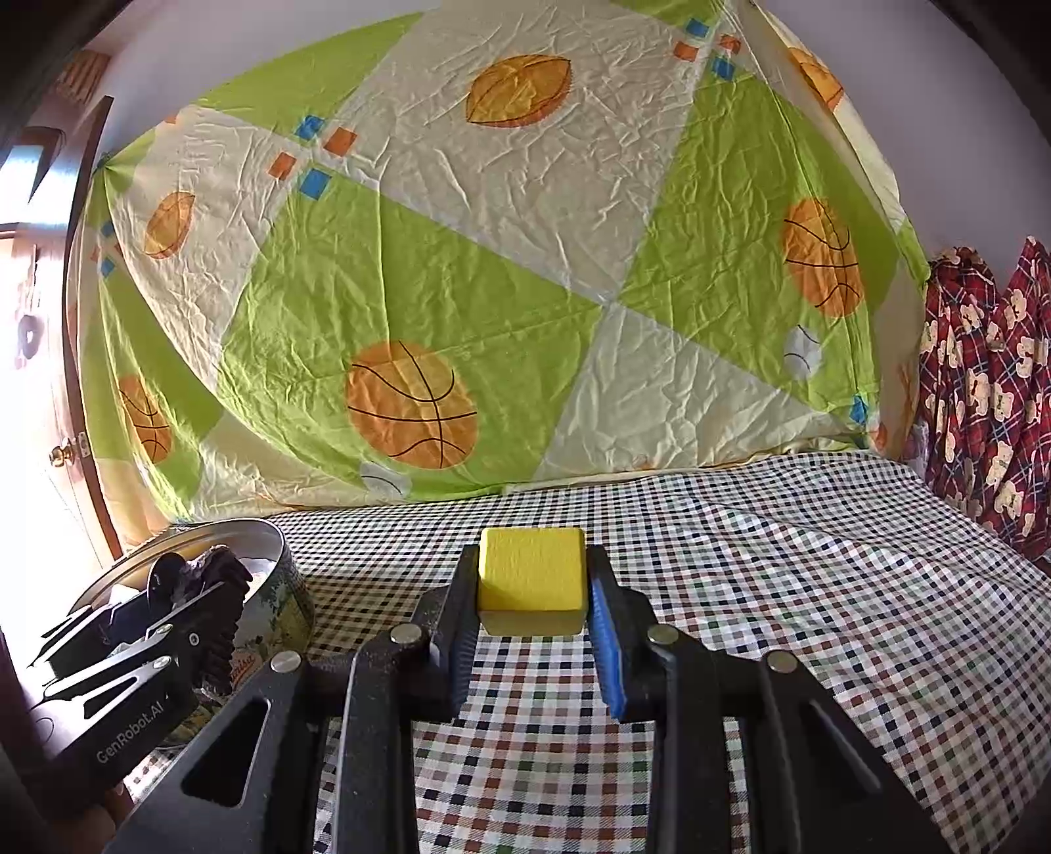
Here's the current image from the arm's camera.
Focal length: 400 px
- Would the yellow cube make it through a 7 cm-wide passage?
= yes
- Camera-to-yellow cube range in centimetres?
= 10.5
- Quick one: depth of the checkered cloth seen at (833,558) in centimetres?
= 25.2
